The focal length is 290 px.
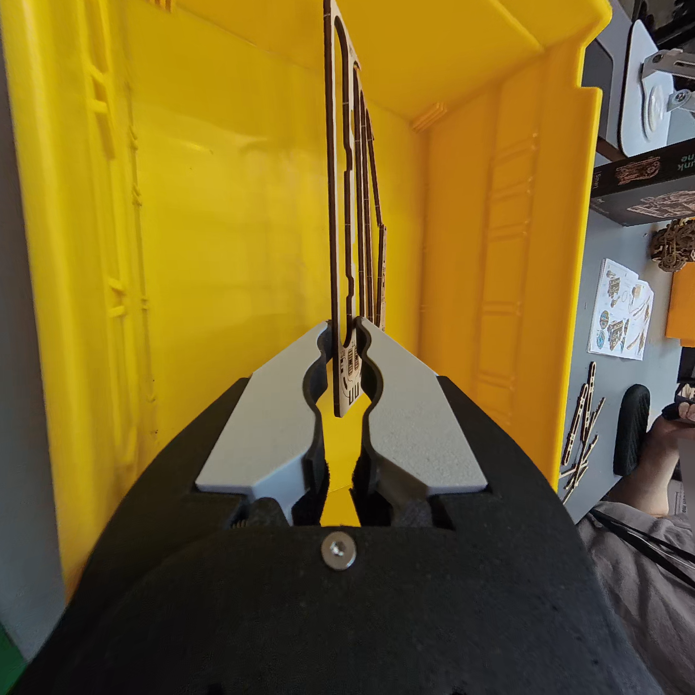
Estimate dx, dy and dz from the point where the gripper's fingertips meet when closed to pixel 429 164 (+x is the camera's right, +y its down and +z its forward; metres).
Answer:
(0.062, -0.122, 0.064)

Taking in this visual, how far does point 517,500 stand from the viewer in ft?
0.201

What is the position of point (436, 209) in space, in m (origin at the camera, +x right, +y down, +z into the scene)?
(0.066, -0.102, 0.216)

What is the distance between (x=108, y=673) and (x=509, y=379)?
0.660 feet

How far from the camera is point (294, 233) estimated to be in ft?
0.557

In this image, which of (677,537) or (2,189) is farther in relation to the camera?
(677,537)

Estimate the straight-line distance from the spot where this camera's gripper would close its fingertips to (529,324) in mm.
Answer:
111

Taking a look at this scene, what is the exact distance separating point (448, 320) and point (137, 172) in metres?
0.198

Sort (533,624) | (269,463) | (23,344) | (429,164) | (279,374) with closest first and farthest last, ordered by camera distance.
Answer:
(533,624) → (269,463) → (279,374) → (23,344) → (429,164)

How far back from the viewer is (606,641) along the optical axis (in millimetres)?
43

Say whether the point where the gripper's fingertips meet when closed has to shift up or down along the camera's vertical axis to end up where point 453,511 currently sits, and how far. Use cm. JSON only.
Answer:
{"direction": "down", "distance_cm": 4.8}

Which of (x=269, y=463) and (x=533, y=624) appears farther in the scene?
(x=269, y=463)

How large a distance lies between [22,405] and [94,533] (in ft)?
0.262

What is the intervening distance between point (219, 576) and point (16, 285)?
0.471 feet

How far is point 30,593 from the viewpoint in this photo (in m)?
0.129

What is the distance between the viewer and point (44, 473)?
12.6cm

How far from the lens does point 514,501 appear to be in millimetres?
61

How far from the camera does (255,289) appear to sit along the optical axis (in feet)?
0.529

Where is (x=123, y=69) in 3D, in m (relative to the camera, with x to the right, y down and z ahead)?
(-0.092, -0.114, 0.119)

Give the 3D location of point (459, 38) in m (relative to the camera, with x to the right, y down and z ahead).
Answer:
(0.056, -0.156, 0.147)

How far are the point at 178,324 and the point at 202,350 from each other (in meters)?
0.017

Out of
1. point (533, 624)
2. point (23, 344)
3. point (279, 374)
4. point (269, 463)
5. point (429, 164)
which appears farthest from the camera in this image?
point (429, 164)

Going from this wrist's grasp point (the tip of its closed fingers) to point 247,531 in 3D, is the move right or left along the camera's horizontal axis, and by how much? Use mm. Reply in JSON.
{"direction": "left", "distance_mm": 18}

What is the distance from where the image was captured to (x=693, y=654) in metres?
0.412

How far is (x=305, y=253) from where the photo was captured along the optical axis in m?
0.175

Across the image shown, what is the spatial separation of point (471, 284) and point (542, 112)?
9.7 cm
